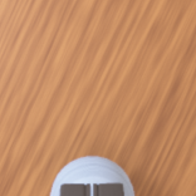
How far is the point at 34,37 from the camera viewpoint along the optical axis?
242mm

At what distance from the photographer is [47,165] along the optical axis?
0.811ft

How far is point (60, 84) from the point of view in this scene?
24.5cm

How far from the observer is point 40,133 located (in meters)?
0.246

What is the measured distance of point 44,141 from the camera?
24.6 cm
